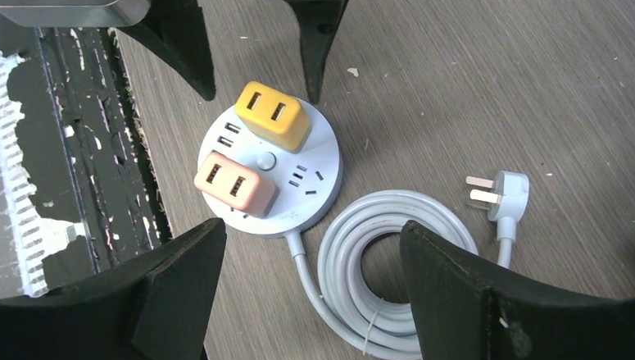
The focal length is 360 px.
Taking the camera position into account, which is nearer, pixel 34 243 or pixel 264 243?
pixel 264 243

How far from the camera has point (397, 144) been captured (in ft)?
0.925

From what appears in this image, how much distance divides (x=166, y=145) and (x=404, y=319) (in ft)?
0.780

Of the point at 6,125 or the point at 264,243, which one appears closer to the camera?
the point at 264,243

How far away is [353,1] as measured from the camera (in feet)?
1.034

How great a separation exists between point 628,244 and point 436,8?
0.759 ft

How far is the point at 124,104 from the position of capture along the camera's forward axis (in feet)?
1.068

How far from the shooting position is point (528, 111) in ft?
0.898

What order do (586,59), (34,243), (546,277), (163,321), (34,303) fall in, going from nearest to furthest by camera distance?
(34,303) → (163,321) → (546,277) → (586,59) → (34,243)

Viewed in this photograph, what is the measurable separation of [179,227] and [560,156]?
0.992ft

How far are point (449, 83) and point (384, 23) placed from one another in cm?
7.7

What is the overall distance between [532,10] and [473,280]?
0.300m

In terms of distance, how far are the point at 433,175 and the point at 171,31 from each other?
20.2cm

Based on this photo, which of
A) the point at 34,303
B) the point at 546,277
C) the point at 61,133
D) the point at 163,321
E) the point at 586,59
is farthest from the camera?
the point at 61,133

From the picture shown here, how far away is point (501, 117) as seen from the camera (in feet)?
0.904

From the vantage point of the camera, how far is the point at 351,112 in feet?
0.961

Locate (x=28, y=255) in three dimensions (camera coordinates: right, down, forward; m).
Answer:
(-0.250, 0.065, 0.301)

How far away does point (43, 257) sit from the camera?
0.981ft

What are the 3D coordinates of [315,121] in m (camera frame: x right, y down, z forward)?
(-0.002, -0.043, 0.263)

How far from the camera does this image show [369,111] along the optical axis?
11.47 inches

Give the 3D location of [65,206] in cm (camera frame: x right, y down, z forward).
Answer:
(-22.1, 2.3, 30.6)

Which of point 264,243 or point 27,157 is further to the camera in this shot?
point 27,157

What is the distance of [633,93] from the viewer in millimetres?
266
